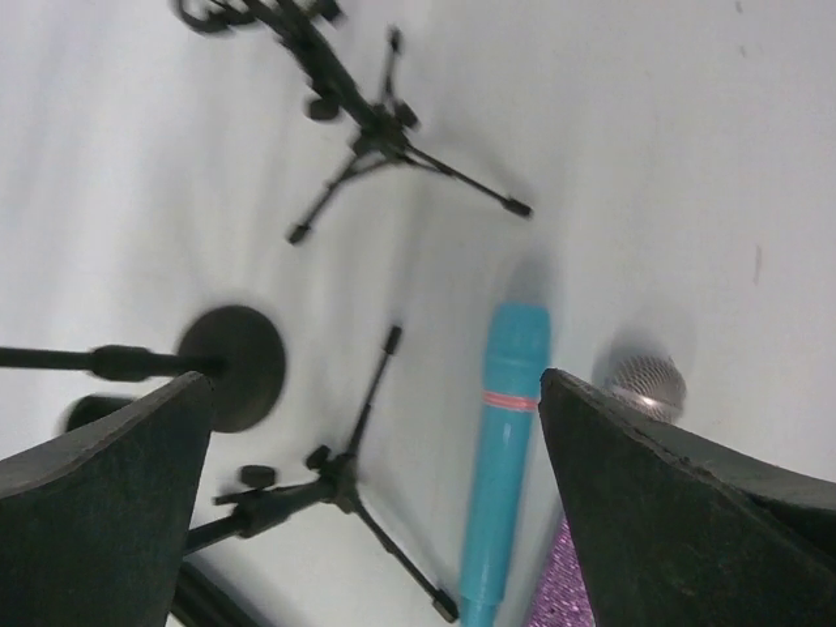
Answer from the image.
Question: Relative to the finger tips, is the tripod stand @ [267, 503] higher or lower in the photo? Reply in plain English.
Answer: The tripod stand @ [267, 503] is lower in the photo.

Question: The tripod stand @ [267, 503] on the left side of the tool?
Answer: Yes.

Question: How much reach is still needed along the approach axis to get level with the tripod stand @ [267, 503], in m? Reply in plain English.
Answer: Moving straight along its axis, the tool tip reaches the level of the tripod stand @ [267, 503] after 0.034m.

